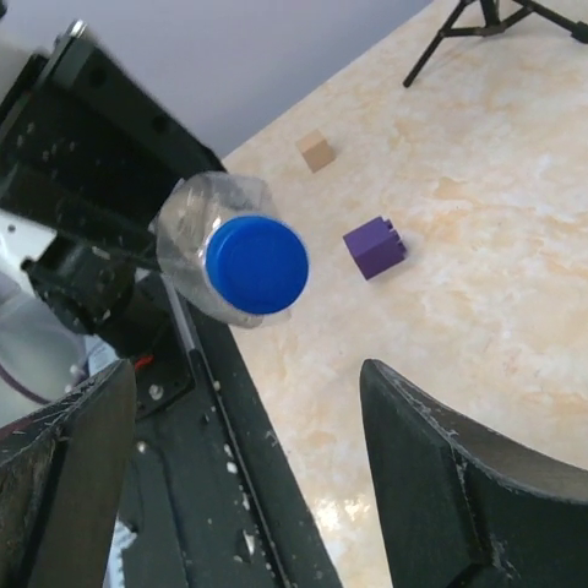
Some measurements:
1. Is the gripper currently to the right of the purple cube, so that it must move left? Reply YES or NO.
NO
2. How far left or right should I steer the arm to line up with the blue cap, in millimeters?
Right by 2 millimeters
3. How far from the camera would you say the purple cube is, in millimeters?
Roughly 443 millimeters
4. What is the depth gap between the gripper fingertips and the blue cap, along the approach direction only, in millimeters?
Roughly 29 millimeters
